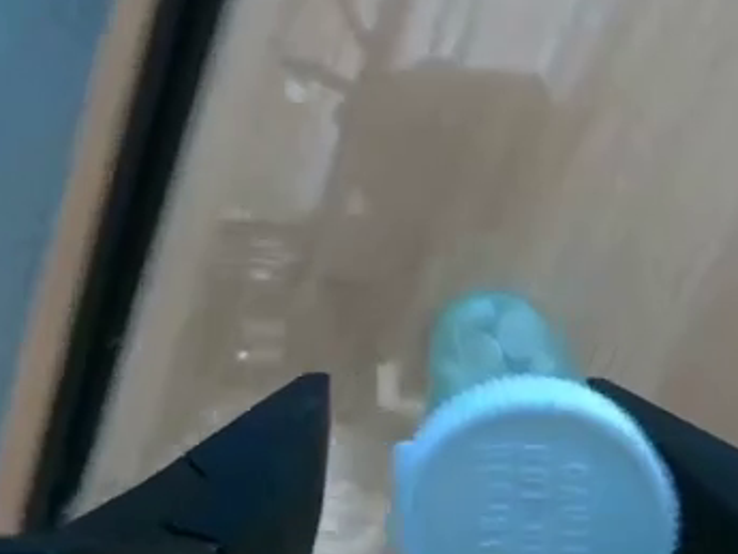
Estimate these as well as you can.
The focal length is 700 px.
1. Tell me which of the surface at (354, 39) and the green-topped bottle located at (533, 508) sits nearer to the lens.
Pretty sure it's the green-topped bottle located at (533, 508).
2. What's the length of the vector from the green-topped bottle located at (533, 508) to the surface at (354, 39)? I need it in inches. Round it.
Roughly 3 in in a straight line.
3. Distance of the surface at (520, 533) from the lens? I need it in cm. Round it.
That's 6 cm.
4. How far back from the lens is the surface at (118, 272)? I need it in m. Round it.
The camera is 0.14 m from the surface at (118, 272).
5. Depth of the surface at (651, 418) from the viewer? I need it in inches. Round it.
The camera is 3 in from the surface at (651, 418).
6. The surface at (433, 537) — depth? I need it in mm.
It's roughly 62 mm from the lens.
